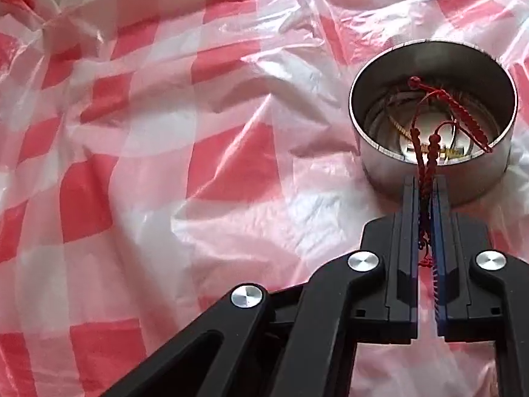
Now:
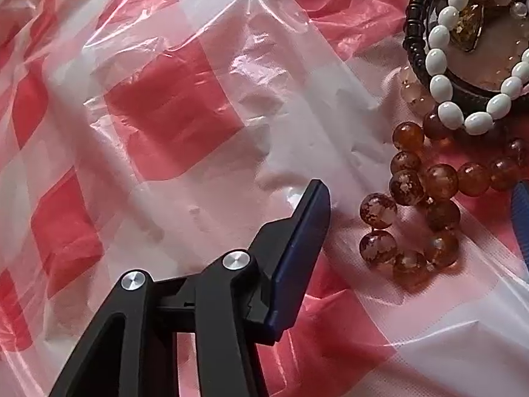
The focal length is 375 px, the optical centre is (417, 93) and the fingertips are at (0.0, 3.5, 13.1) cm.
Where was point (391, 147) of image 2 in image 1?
out of view
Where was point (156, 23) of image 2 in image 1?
[264, 238]
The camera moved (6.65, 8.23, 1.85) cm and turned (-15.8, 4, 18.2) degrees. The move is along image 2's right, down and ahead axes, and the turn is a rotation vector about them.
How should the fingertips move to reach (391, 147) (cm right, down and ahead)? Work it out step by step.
In image 1: out of view, so can't triangulate
Depth ~ 13.7 cm
Right of the camera = (x - centre x) * depth / focal length = (391 - 417) * 13.7 / 375 = -0.9 cm
Down from the camera = (y - centre y) * depth / focal length = (147 - 93) * 13.7 / 375 = 2.0 cm
From the fingertips = (right, down, depth) - fingertips = (-0.9, 2.0, 13.7) - (0.0, 3.5, 13.1) = (-0.9, -1.5, 0.6) cm
Would closing now pinch that exact spot? maybe
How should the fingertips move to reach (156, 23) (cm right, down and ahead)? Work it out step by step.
In image 1: (264, 238)
Lens distortion: too large to triangulate
Depth ~ 16.2 cm
Right of the camera ~ -14.0 cm
Down from the camera ~ -3.7 cm
From the fingertips = (right, down, depth) - fingertips = (-14.0, -3.7, 16.2) - (0.0, 3.5, 13.1) = (-14.0, -7.2, 3.1) cm
Would closing now pinch that exact spot? no
